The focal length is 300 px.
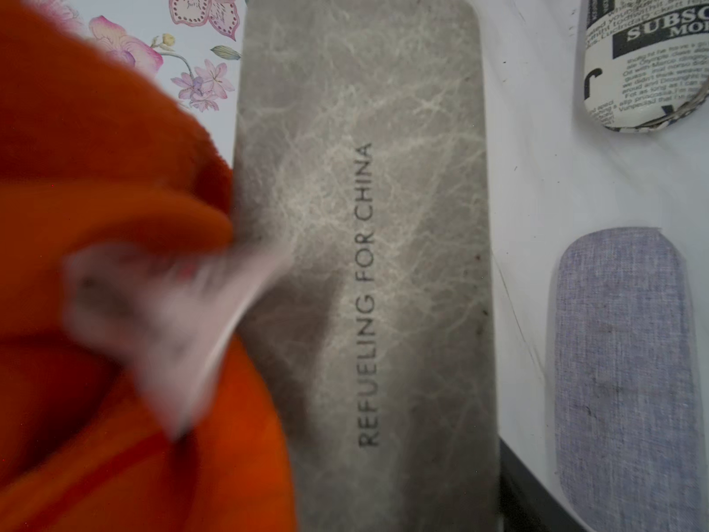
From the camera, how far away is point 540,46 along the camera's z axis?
265 mm

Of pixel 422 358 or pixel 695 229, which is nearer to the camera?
pixel 422 358

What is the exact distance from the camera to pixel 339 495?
6.6 centimetres

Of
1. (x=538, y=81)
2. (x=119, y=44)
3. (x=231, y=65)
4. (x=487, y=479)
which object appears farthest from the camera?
(x=231, y=65)

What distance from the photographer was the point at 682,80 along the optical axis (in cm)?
16.3

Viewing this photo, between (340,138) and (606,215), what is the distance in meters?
0.218

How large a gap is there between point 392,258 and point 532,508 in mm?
60

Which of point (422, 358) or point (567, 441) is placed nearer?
point (422, 358)

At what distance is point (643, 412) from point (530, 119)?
0.726 feet

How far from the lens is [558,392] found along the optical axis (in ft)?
0.604

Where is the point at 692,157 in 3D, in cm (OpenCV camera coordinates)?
(20.0, -6.0, 17.3)

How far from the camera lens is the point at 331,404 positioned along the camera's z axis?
0.068 metres

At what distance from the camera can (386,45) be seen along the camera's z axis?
0.083 m

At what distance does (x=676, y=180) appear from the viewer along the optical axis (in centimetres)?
17.7

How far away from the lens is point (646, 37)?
171mm

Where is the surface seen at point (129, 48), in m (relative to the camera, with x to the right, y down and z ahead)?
(-0.367, -0.332, 0.481)

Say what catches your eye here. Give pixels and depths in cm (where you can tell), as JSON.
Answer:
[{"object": "case", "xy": [363, 276], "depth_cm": 7.3}, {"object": "blurred white tag", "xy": [184, 313]}]

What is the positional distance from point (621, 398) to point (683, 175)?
12.9cm
